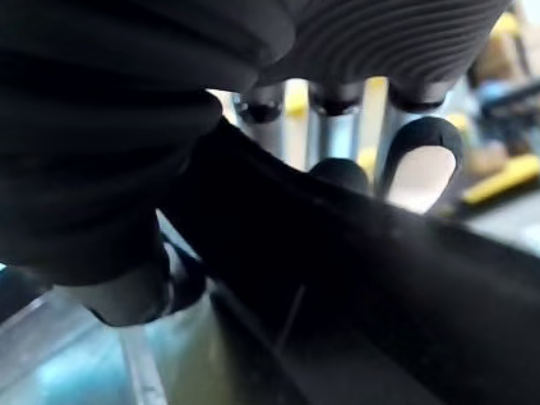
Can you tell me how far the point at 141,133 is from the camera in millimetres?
62

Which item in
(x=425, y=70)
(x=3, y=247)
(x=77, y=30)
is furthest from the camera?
(x=425, y=70)

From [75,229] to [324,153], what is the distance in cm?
9.8

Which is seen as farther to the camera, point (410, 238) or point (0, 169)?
point (410, 238)

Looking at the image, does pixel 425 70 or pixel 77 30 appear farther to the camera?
pixel 425 70

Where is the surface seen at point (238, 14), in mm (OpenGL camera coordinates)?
(-5, 27, -59)

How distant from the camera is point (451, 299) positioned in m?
0.076

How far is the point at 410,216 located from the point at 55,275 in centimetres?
7.5

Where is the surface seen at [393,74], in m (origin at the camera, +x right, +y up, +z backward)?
(0.031, 0.032, -0.100)

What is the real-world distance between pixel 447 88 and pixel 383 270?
0.058 metres

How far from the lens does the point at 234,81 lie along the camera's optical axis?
7.0 cm

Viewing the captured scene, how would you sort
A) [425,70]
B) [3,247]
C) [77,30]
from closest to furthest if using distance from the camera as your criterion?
[77,30]
[3,247]
[425,70]

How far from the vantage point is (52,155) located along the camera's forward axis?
5.8cm

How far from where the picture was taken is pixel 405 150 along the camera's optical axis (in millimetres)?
120

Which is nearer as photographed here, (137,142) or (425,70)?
(137,142)

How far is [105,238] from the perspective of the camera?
0.240ft

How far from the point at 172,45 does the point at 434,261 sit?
63mm

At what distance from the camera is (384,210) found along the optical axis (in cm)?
8.7

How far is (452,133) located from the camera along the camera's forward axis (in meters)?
0.120

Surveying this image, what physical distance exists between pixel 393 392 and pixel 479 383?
0.017m

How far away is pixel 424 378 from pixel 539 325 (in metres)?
0.023

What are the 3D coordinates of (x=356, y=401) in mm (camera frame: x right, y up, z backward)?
(19, -45, -83)

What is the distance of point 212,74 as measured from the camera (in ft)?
0.212
